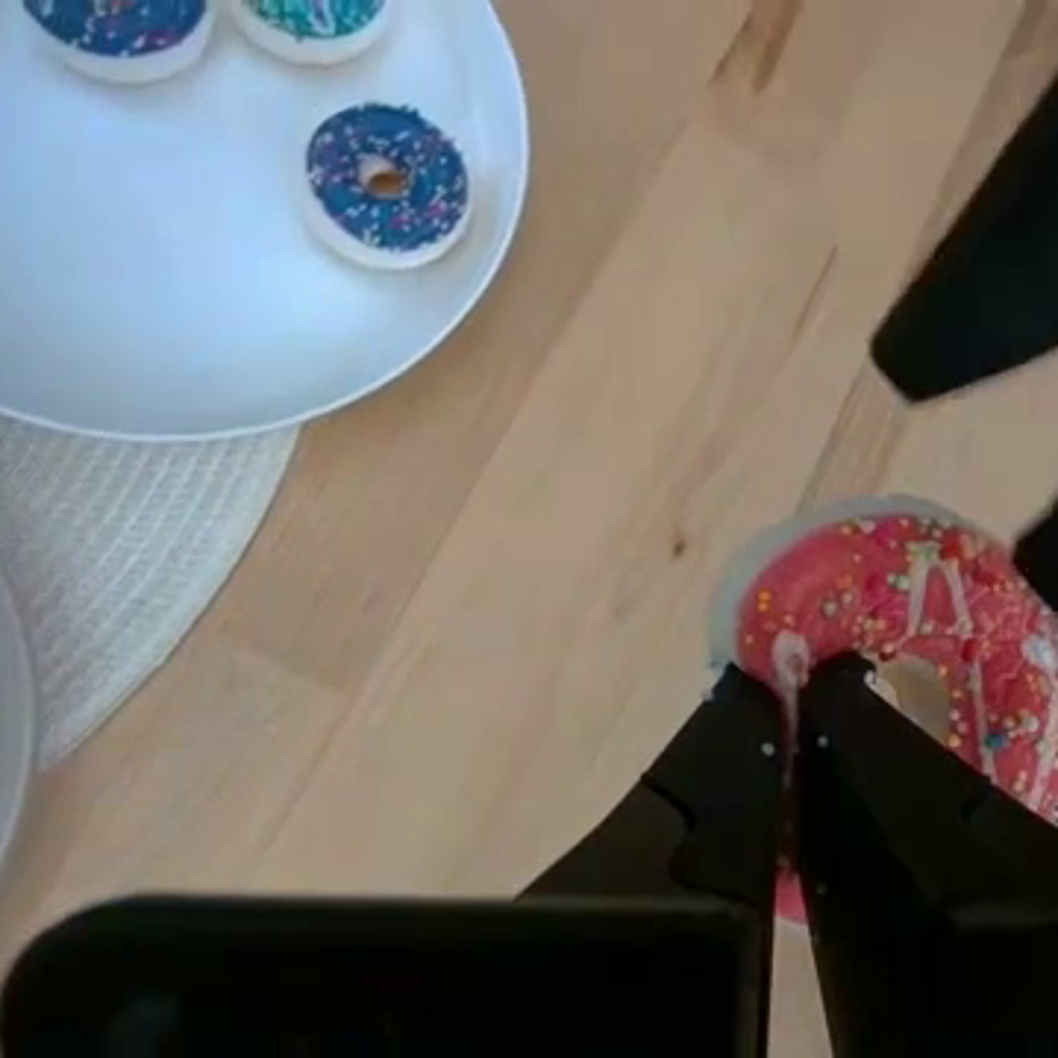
Operator: After swapping the positions of the pink donut at (877, 577) and the small blue donut at (401, 221) in an editor, which side of the small blue donut at (401, 221) is the pink donut at (877, 577) on, right or left?
Robot: left
Operator: If columns are counted from the image's left edge, is the pink donut at (877, 577)'s column number minus the small blue donut at (401, 221)'s negative or positive?
Robot: positive
Operator: Treating the image as a 2D array with row 0 at the bottom, is the pink donut at (877, 577) in a lower-numbered row than the small blue donut at (401, 221)?
Robot: yes
Operator: With image rows numbered from the top starting at zero, is the row number of the small blue donut at (401, 221) larger than that of the pink donut at (877, 577)?
Robot: no
Operator: Judging sizes from this photo as if everything were the same distance away, would you underestimate or overestimate the size of the small blue donut at (401, 221) relative to the pink donut at (877, 577)?
Robot: underestimate
